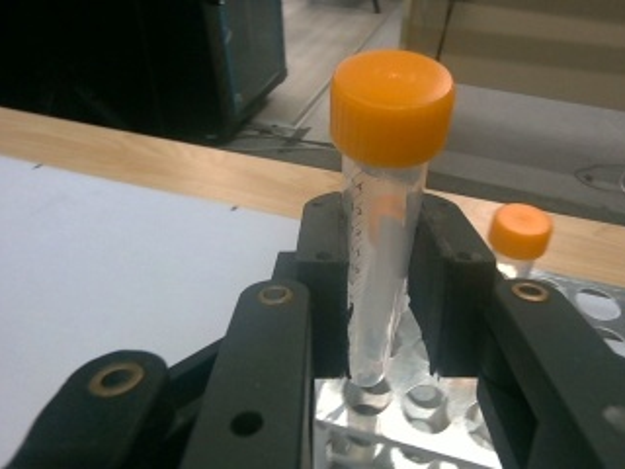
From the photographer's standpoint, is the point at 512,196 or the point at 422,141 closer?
the point at 422,141

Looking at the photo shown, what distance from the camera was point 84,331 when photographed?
0.894 ft

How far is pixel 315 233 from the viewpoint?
8.4 centimetres

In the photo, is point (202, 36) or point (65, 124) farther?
point (202, 36)

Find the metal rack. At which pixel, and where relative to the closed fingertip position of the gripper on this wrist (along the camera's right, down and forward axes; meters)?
(618,323), offset (0.117, 0.031, 0.065)

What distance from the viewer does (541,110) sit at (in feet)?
6.302

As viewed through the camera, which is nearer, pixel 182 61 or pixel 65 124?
pixel 65 124

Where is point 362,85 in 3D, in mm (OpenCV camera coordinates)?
(8, -22, 63)

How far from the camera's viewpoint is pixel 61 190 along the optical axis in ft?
1.243

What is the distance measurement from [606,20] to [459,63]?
389 mm

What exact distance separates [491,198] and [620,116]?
3.370ft

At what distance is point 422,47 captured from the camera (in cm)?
127.8

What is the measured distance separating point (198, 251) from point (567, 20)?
1.249 m

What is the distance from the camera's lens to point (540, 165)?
1.588m

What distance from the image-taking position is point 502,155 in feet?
5.393

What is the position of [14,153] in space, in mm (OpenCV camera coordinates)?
(-302, -83, 456)

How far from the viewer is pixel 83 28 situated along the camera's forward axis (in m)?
1.246

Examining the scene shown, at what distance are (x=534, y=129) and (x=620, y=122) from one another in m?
0.458
